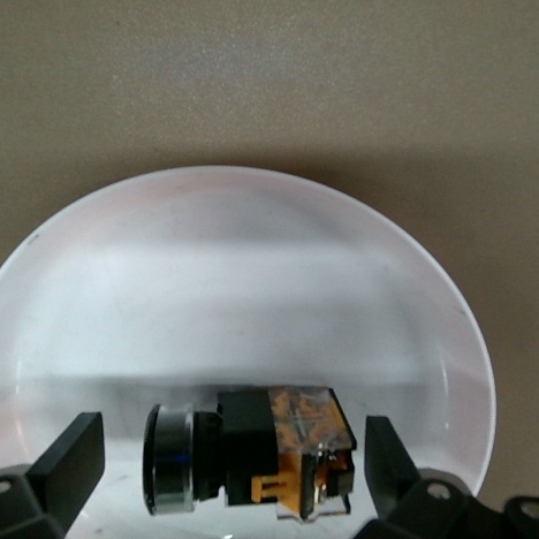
- Is the pink plate @ [230, 275] at a distance of less than 3.1 centimetres from the tips of the gripper fingers?
- No
- Is the orange switch @ [268, 456] at a distance of less than 5 centimetres from the tips of the gripper fingers?
- Yes
